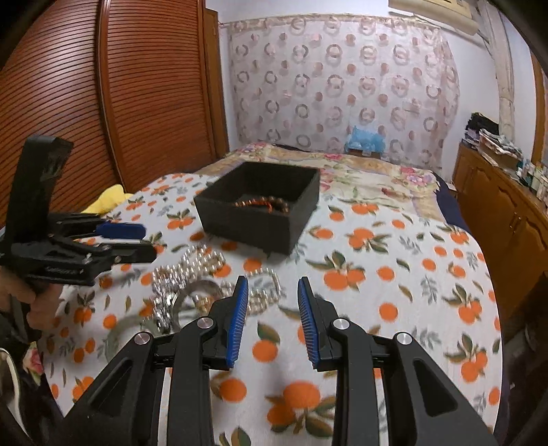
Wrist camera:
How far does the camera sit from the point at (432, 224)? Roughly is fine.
That's 10 inches.
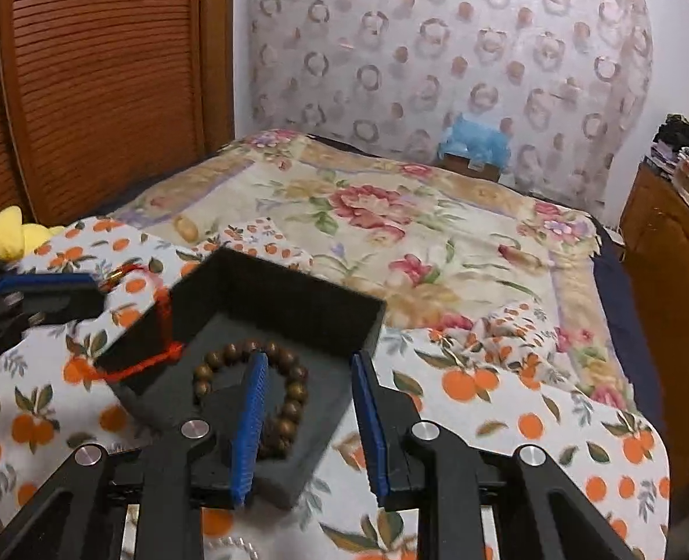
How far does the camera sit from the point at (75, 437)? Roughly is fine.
That's 7 inches.
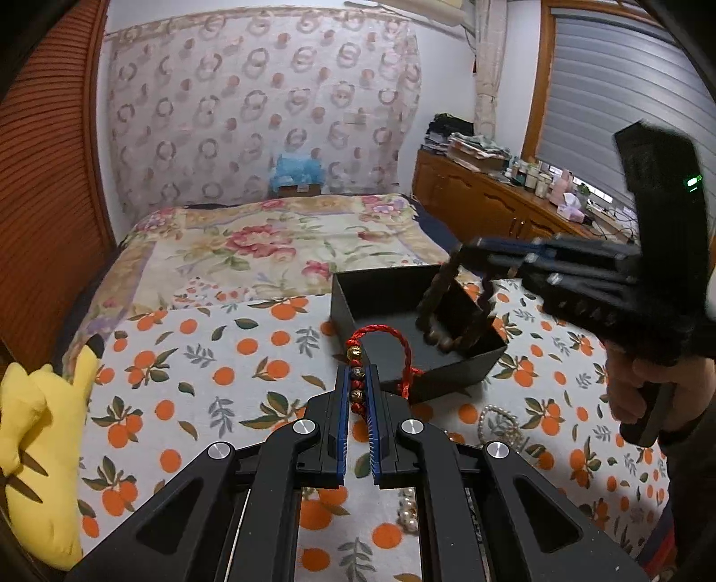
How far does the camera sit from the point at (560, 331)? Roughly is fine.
That's 13 inches.
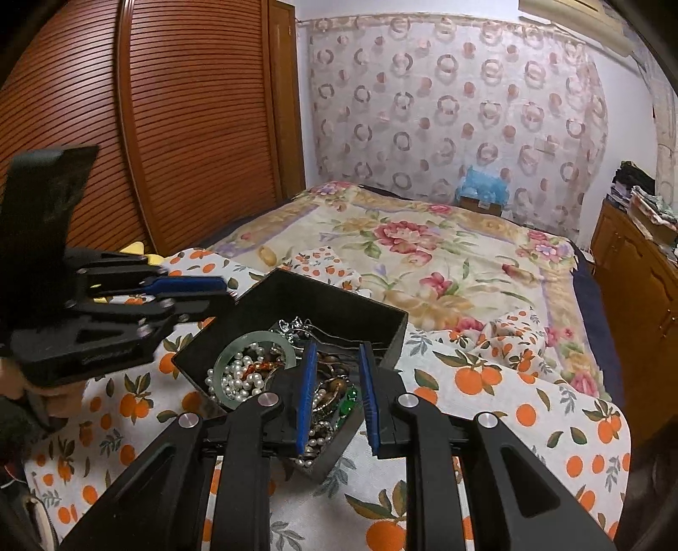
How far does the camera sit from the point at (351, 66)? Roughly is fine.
That's 58 inches.
